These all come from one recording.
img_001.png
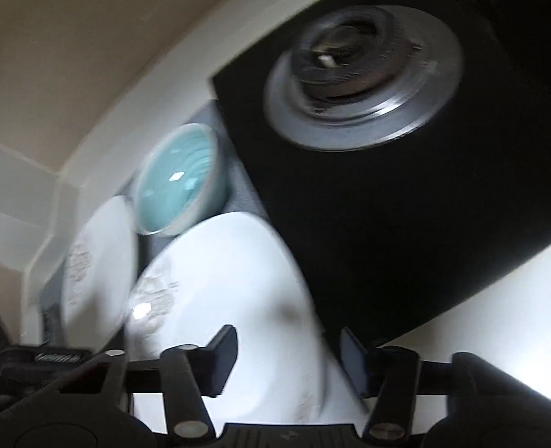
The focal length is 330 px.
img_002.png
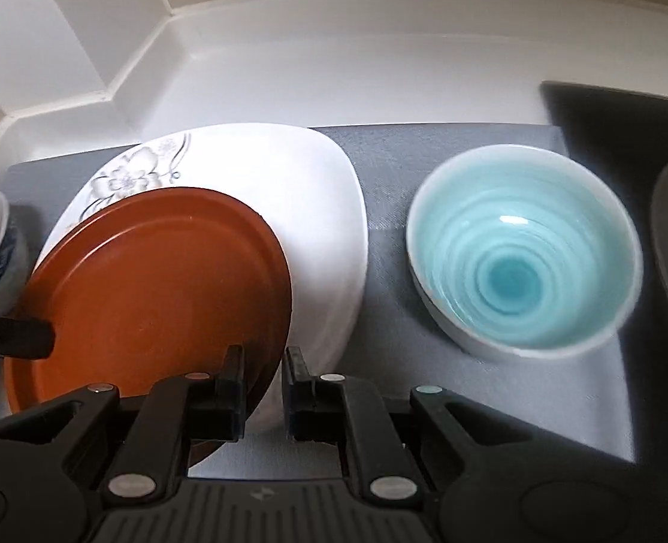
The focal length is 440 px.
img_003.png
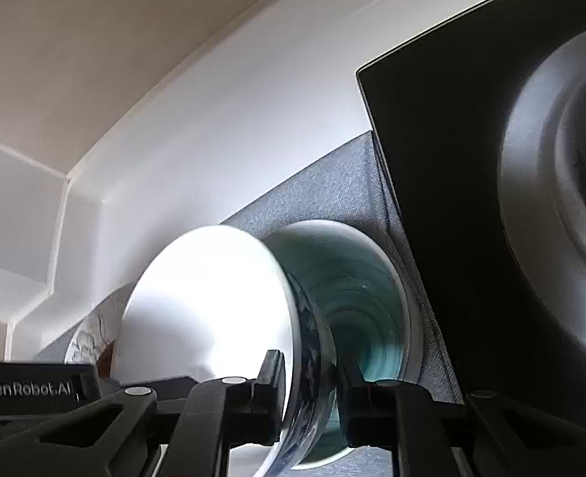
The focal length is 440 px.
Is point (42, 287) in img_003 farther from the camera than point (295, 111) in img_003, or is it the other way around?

point (42, 287) in img_003

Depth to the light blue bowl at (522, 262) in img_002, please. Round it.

around 23 cm

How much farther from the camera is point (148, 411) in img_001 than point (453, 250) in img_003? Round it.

3 cm

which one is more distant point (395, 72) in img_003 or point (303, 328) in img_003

point (395, 72) in img_003

